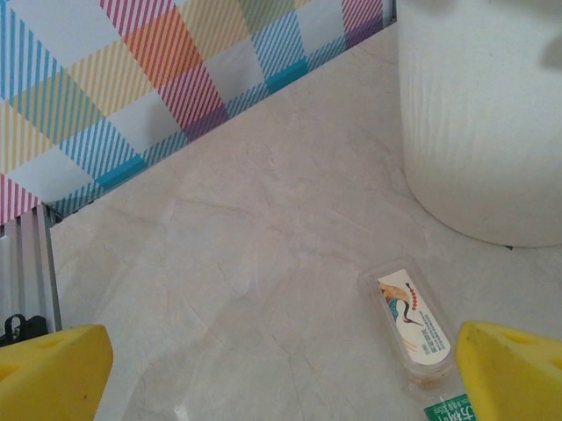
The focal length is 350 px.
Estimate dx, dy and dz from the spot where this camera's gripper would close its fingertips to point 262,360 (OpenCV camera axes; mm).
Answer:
(-17, 116, 256)

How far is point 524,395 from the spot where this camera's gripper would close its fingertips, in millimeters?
54

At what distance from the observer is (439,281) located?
0.345 metres

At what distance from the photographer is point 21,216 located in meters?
0.572

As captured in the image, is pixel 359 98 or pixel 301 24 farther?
pixel 301 24

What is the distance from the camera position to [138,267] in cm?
45.3

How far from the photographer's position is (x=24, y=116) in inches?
18.68

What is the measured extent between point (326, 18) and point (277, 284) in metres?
0.478

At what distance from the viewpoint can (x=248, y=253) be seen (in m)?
0.421

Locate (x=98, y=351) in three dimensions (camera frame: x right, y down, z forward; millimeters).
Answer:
(-46, 36, 88)

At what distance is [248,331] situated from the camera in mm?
368

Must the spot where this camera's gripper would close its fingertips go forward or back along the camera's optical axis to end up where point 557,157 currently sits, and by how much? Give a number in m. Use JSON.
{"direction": "forward", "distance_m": 0.127}

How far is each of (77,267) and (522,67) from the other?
1.740 ft

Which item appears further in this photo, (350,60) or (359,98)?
(350,60)

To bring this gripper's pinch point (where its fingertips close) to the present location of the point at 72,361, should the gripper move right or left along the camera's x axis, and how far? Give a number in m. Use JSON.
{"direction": "left", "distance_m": 0.048}

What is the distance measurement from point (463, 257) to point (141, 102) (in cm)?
49.9

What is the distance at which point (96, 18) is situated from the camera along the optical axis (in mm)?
439

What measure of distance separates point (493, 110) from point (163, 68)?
0.461 m

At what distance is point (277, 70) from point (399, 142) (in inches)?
11.33

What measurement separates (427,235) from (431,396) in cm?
15.9

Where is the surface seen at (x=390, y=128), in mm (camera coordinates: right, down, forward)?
(155, -114, 470)

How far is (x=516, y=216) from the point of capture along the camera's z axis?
295 mm

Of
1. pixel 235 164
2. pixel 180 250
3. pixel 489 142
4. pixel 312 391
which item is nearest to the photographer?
pixel 489 142

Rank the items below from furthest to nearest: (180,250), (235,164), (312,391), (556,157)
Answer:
(235,164) > (180,250) > (312,391) > (556,157)

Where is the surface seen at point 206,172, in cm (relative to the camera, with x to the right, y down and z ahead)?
(-10.5, -5.9, 51.5)

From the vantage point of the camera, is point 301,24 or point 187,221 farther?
point 301,24

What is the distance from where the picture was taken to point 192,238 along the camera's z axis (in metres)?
0.455
